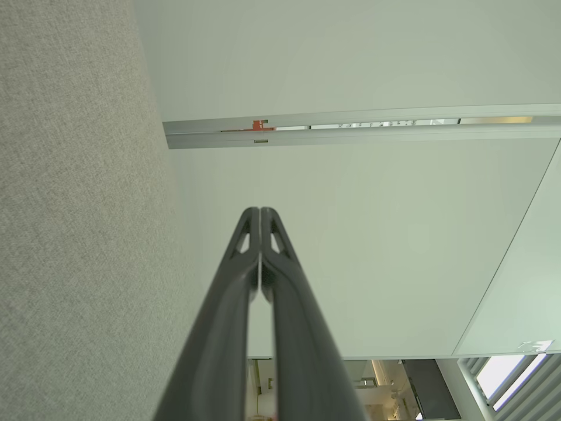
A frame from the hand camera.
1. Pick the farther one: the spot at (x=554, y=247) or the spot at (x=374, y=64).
The spot at (x=554, y=247).
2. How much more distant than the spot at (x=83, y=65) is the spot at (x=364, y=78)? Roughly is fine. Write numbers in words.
Forty-four centimetres.
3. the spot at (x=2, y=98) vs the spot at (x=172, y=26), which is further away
The spot at (x=172, y=26).
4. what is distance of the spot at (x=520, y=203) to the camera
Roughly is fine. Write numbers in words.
Eighty-three centimetres.
